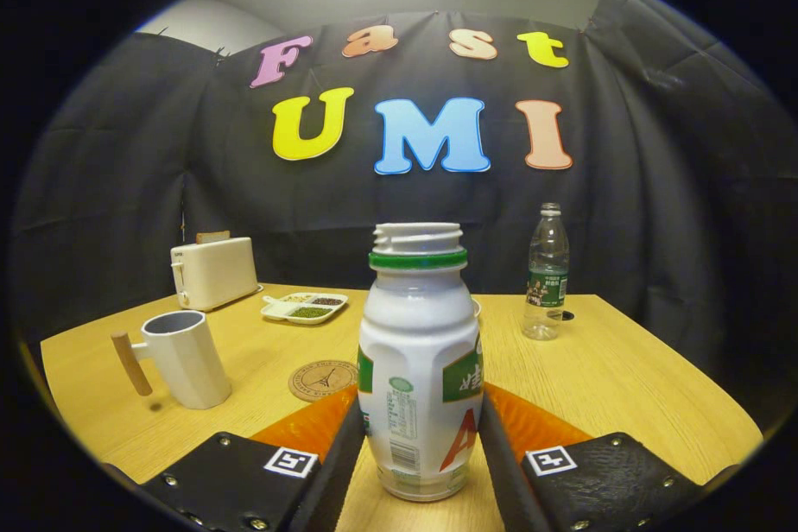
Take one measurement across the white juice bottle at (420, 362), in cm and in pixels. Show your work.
Actual size ≈ 5.0 cm
Edge pixels: (358, 362), (481, 362)
Size in pixels = 481 - 358 = 123 px
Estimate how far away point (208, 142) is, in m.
0.898
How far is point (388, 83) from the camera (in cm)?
76.1
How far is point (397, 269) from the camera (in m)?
0.101
